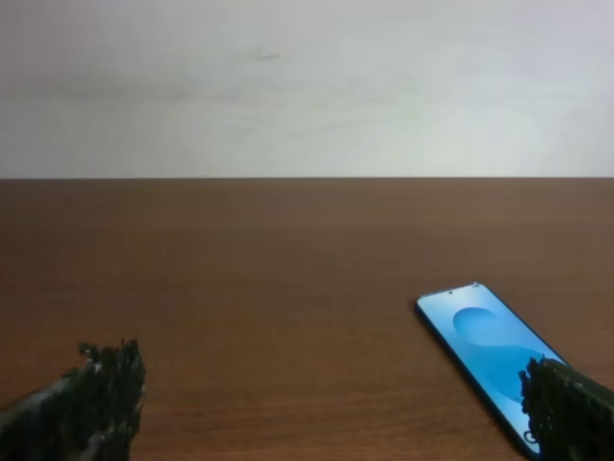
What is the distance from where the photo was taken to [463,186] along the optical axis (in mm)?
599

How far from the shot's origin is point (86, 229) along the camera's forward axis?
1.674 ft

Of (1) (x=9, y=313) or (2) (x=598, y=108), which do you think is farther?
(2) (x=598, y=108)

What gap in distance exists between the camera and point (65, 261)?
17.90 inches

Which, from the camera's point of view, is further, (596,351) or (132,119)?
(132,119)

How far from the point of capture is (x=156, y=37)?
54.7cm

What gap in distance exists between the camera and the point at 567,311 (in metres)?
0.358

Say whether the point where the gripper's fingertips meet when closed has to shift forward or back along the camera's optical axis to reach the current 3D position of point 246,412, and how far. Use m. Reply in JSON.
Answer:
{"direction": "forward", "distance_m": 0.190}

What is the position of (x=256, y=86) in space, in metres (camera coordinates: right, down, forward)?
(-0.068, -0.196, 0.573)

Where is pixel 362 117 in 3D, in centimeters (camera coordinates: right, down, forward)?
(8.0, -16.2, 58.9)

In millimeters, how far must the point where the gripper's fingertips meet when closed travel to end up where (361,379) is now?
226

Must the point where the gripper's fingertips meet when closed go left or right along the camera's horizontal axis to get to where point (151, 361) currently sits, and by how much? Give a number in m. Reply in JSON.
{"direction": "left", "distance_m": 0.126}

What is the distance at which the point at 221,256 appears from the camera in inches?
17.84

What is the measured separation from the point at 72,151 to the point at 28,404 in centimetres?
64.3

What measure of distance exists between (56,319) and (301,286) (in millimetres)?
214

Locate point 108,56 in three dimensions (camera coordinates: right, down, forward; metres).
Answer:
(-0.258, -0.226, 0.561)

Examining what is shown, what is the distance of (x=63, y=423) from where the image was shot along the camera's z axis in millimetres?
74

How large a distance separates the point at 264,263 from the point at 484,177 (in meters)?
0.389

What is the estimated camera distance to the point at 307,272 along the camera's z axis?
0.425 metres

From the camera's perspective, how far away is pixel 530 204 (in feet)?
1.790

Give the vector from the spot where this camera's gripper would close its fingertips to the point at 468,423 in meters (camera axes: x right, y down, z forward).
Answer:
(0.101, 0.096, 0.174)

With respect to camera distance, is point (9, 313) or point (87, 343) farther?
point (9, 313)

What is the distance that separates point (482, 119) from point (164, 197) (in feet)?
1.523

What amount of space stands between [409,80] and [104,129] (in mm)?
434

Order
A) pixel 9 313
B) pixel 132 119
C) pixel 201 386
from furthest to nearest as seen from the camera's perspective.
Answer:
pixel 132 119 → pixel 9 313 → pixel 201 386

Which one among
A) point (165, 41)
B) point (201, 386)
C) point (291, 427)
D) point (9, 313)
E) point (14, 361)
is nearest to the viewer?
point (291, 427)

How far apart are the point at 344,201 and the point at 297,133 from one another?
0.417ft
